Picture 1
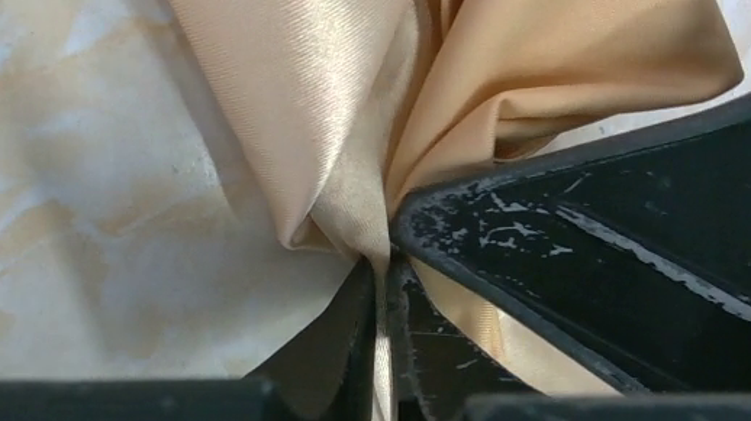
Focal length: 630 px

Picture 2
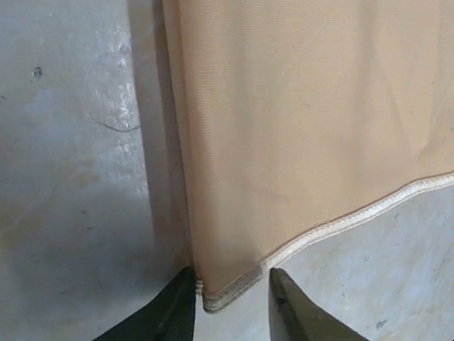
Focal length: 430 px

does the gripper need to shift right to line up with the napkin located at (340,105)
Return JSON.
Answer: {"result": true}
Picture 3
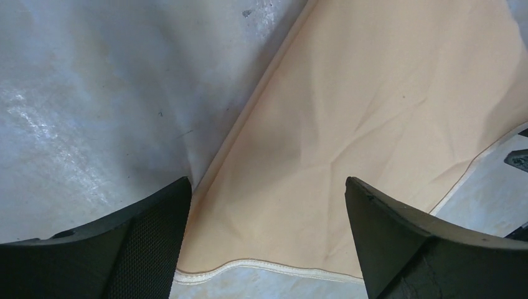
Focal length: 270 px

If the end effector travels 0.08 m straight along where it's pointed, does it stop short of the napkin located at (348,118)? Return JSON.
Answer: {"result": false}
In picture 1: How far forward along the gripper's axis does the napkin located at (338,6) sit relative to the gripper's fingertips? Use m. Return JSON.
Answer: {"result_m": 0.018}
